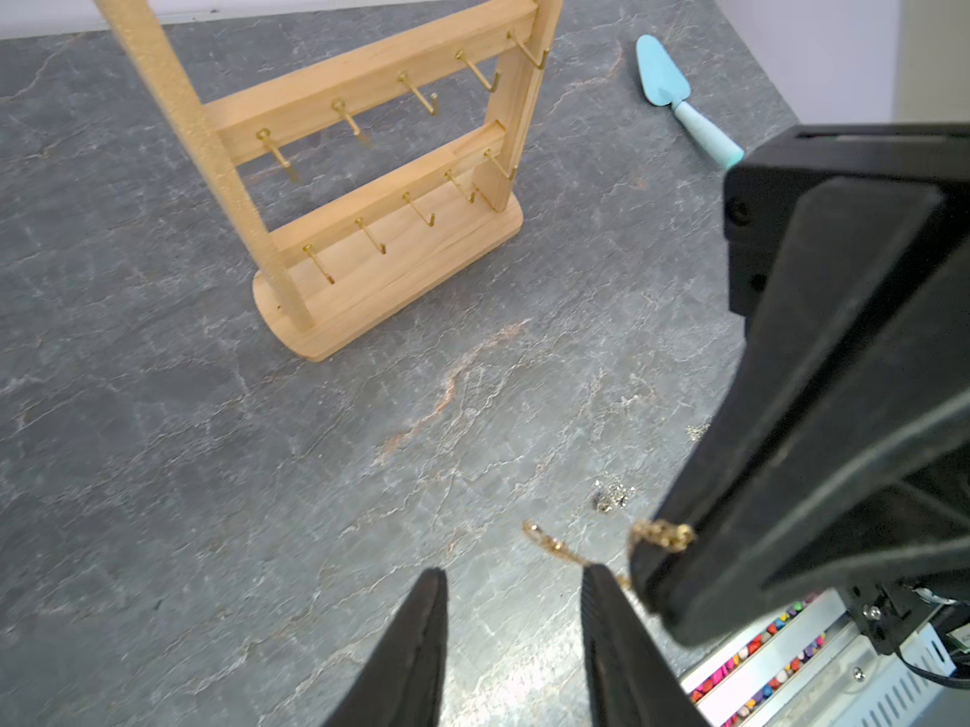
Which way does the jewelry display stand @ (351, 261) have to go in the picture to reach the hook @ (460, 54)? Up or down? Answer: up
What depth direction, closer to the camera or farther from it, takes the hook @ (460, 54) to the jewelry display stand @ (351, 261)? Answer: farther
Which way do we move the jewelry display stand @ (351, 261) to line it up with the gripper, right or left in the photo? Answer: right
If the gripper moves right, does it get farther from the hook @ (460, 54)? Answer: yes
